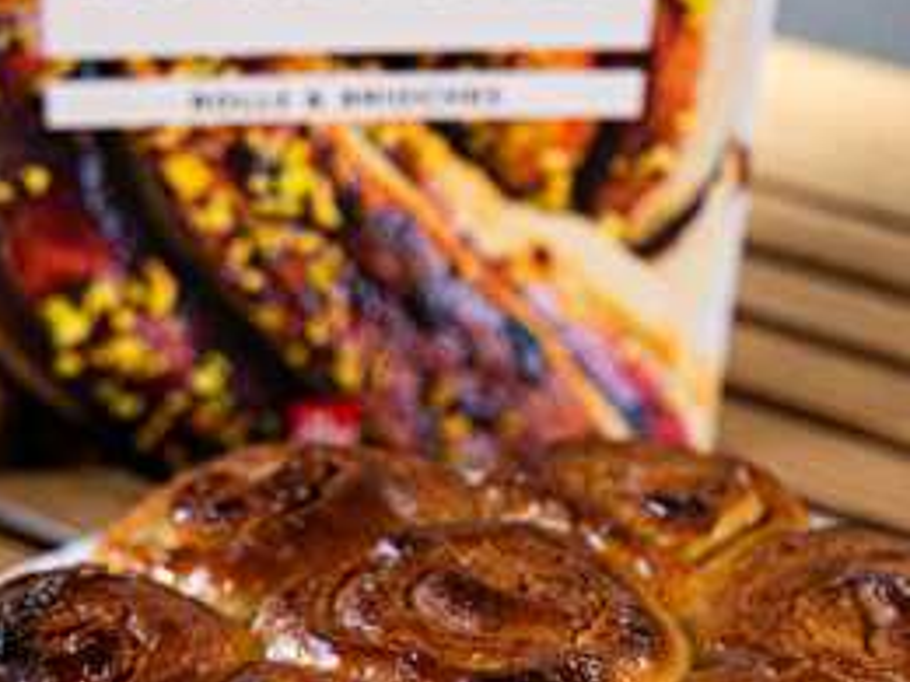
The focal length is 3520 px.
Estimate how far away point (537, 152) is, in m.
0.82
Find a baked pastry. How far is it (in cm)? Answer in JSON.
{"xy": [488, 634], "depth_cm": 67.1}
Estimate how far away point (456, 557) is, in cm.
69.0
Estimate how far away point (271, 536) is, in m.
0.70
